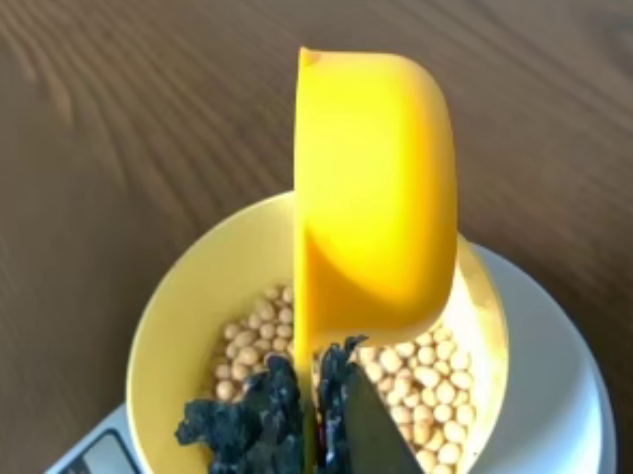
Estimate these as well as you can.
Operator: Can you tell how much farther the camera is from point x=202, y=58 than from point x=125, y=260?
a) 4 cm
b) 15 cm
c) 2 cm
d) 8 cm
Robot: d)
Operator: Guess how far point x=52, y=61 is from the lens.
a) 47 cm
b) 188 cm
c) 75 cm
d) 119 cm
Robot: a)
Operator: Guess how far point x=533, y=387 is from the lens.
a) 7 cm
b) 13 cm
c) 24 cm
Robot: c)
